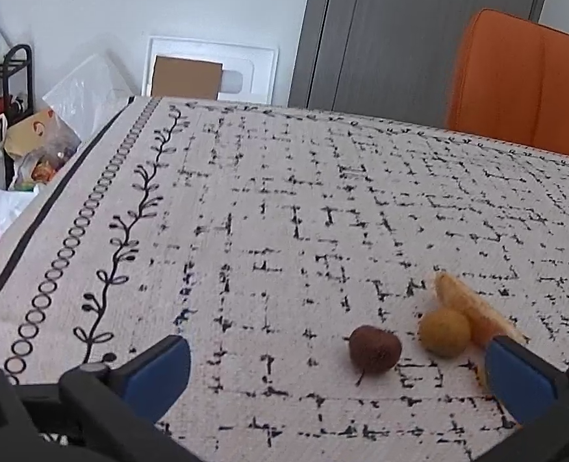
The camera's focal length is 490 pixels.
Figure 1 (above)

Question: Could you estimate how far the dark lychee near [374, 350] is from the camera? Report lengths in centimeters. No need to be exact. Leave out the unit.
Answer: 22

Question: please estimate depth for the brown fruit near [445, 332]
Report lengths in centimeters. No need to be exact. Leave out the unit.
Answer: 23

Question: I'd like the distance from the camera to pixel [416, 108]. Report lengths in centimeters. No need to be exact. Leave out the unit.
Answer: 175

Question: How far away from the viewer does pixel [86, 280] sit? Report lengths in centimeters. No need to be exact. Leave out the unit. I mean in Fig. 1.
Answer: 25

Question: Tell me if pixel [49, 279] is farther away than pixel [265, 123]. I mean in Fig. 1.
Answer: No

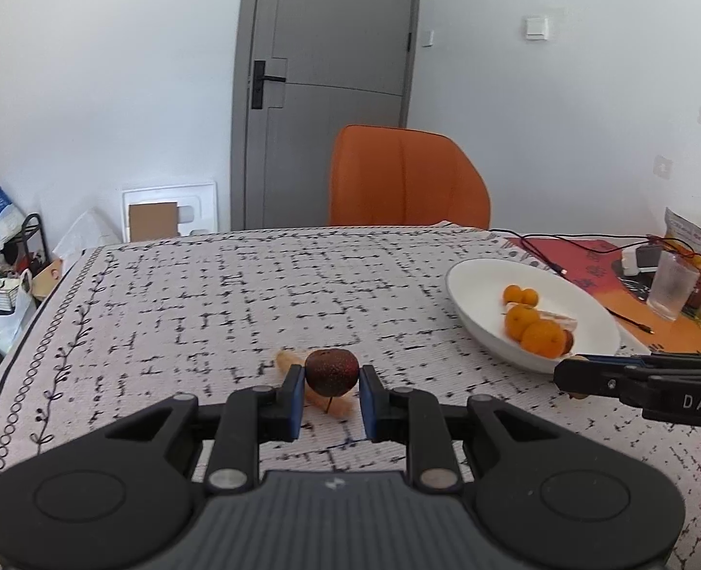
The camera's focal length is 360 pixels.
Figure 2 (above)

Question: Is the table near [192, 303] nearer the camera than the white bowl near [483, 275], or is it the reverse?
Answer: table

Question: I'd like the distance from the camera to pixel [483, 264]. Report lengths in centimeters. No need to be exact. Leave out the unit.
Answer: 41

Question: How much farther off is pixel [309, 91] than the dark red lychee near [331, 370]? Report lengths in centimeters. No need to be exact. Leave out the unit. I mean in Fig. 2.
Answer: 136

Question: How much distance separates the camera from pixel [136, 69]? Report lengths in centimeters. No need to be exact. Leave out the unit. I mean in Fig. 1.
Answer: 163

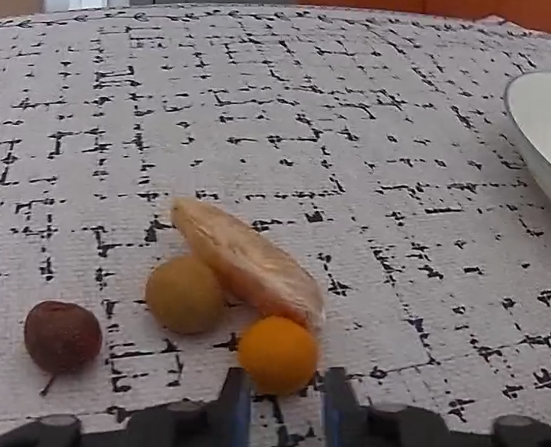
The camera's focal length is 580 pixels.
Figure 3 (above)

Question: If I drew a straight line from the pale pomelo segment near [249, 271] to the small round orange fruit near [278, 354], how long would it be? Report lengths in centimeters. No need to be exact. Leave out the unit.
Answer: 3

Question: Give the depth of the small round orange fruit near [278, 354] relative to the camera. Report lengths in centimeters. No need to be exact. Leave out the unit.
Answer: 17

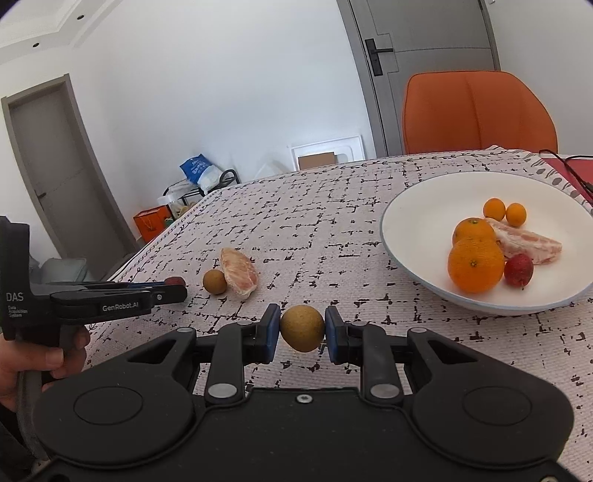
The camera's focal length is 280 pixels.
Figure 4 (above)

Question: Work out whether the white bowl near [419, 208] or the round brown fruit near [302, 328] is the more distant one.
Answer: white bowl

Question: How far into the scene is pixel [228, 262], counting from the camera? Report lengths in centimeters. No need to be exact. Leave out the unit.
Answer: 26

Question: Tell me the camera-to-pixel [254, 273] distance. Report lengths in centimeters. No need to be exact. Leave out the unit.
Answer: 27

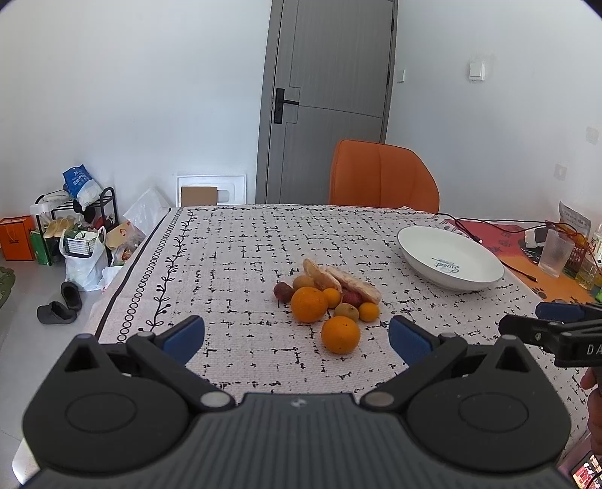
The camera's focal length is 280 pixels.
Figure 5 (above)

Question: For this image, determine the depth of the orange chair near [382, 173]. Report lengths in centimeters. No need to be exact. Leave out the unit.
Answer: 99

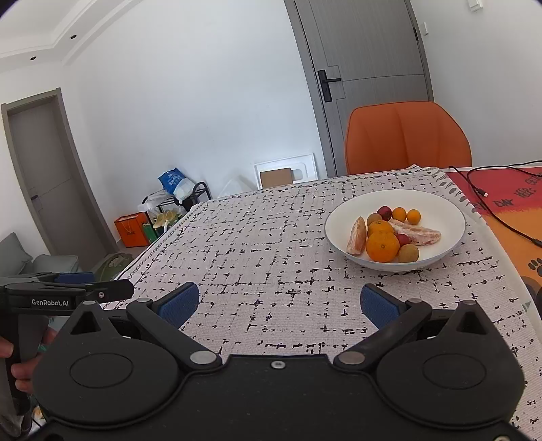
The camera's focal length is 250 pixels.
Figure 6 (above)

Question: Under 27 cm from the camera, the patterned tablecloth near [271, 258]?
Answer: No

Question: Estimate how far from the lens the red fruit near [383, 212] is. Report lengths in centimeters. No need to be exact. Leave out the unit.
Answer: 37

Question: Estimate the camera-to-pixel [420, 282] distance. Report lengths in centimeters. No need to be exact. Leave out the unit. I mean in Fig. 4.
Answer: 16

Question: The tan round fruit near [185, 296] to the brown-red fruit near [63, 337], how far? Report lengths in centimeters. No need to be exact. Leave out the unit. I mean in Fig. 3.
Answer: 4

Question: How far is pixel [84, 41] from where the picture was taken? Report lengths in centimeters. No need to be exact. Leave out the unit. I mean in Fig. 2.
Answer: 98

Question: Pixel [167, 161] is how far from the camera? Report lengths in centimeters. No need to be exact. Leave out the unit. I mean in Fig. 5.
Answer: 160

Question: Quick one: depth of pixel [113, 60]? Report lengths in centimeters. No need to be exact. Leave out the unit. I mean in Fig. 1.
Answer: 161

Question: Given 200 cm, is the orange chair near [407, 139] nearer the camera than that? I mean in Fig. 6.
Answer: Yes

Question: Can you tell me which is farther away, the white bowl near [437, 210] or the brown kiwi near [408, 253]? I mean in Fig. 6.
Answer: white bowl

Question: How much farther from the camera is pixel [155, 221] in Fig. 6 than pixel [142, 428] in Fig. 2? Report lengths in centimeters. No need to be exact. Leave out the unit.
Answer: 207

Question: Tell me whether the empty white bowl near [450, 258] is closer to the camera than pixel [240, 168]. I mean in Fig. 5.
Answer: Yes

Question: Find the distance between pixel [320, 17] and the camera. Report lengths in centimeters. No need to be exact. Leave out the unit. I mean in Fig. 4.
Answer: 122

